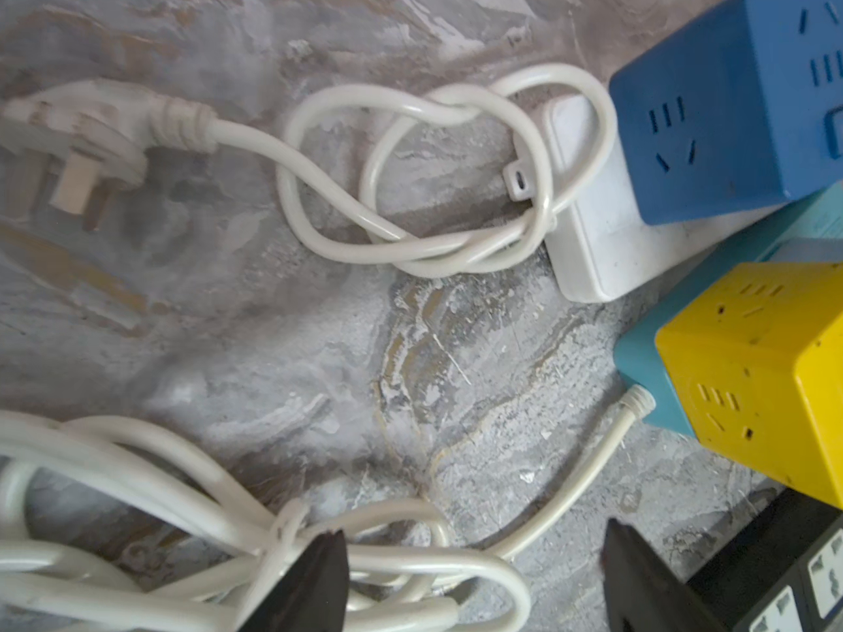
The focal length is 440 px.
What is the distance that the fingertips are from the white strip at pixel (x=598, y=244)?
~117 mm
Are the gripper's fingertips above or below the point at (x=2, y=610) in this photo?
above
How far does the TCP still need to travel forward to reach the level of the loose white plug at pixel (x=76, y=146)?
~57 mm
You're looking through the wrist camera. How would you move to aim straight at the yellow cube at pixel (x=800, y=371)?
right: 98 mm and up: 10 mm
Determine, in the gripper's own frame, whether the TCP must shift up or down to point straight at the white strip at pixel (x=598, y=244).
up
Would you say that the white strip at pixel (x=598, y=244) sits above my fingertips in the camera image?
yes
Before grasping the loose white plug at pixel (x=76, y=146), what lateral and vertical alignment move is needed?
left: 104 mm and up: 69 mm
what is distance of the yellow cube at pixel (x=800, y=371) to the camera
~132 mm
